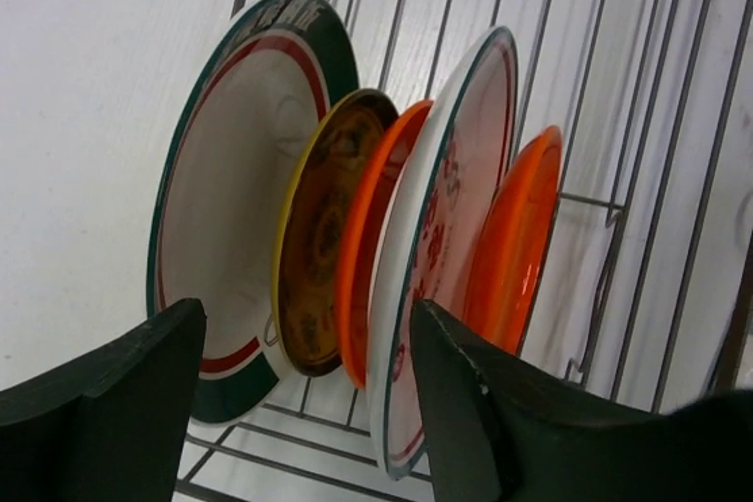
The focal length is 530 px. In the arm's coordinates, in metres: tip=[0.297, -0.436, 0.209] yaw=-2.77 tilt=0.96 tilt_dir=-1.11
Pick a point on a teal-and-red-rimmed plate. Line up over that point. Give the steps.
Teal-and-red-rimmed plate: at (283, 64)
Going straight down, the gripper lands at: (330, 304)
Error right in the image: about -0.022 m
Error up in the image: about 0.108 m
Image right, in the arm's axes = (cos(yaw), sin(yaw)) = (cos(-2.77), sin(-2.77)) = (-0.932, -0.363)
Image up, in the arm's axes = (-sin(yaw), cos(yaw)) = (0.363, -0.932)
Move = error right * image right + error up * image up = -0.022 * (-0.932, -0.363) + 0.108 * (0.363, -0.932) = (0.060, -0.093) m
New position = tip + move = (0.297, -0.436) + (0.060, -0.093) = (0.357, -0.529) m
Distance to move = sqrt(0.060^2 + (-0.093)^2) = 0.111 m
Already lined up (within 0.02 m)? 0.111 >= 0.02, so no
